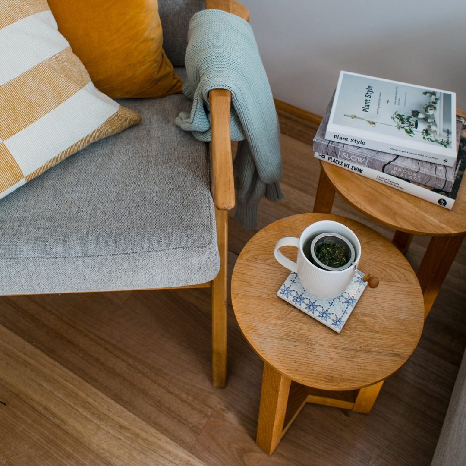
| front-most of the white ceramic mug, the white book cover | the white ceramic mug |
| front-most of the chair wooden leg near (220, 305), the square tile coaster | the square tile coaster |
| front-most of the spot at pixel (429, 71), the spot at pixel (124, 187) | the spot at pixel (124, 187) |
